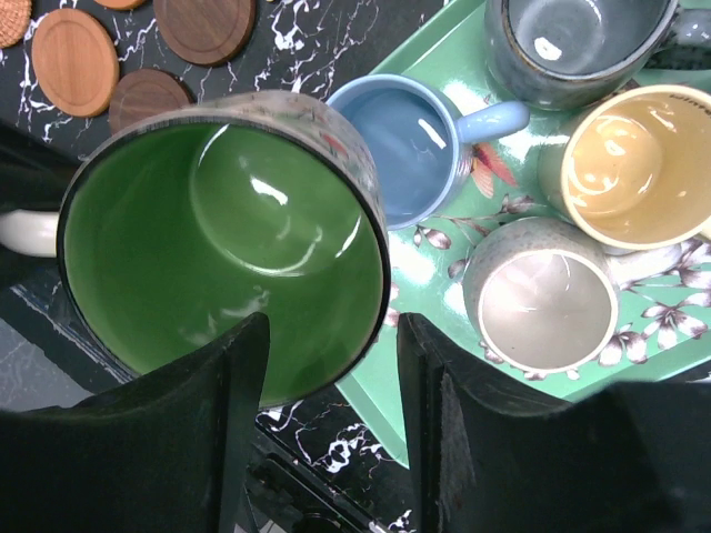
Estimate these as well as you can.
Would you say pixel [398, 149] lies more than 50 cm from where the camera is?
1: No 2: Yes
1

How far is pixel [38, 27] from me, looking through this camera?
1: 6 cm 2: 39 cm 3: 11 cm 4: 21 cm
2

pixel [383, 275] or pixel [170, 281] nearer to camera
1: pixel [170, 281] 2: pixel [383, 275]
2

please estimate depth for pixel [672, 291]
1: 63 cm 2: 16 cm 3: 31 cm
3

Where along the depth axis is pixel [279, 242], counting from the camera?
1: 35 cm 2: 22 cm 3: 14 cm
2

